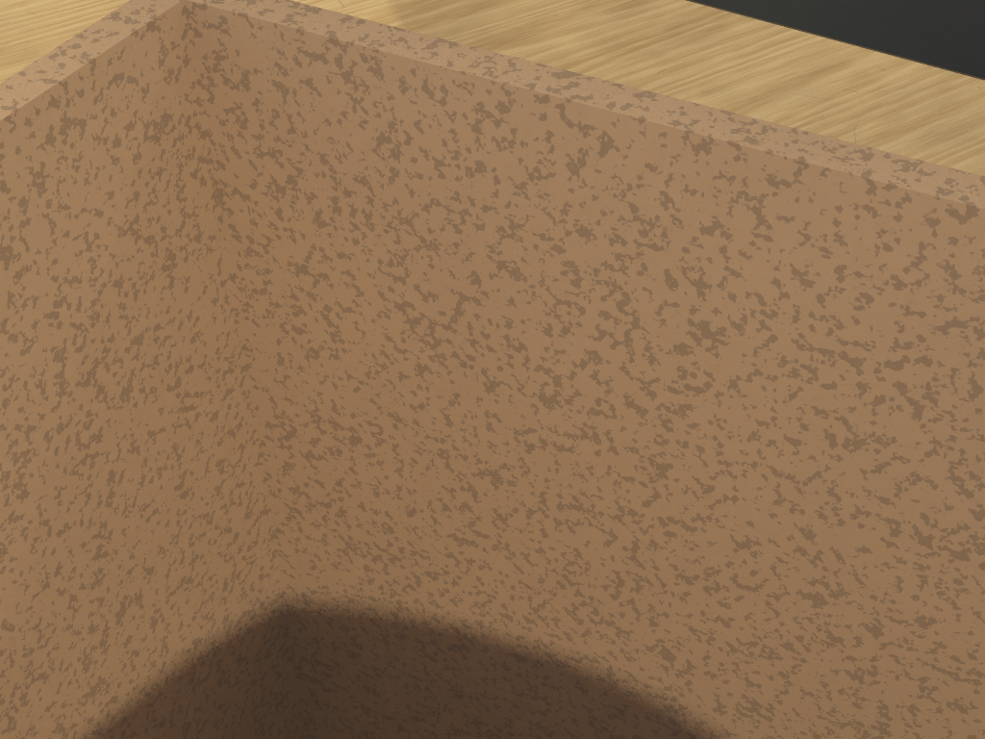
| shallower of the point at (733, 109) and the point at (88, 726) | the point at (88, 726) |
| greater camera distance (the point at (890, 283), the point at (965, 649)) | the point at (965, 649) |
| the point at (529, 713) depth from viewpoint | 0.270 m |
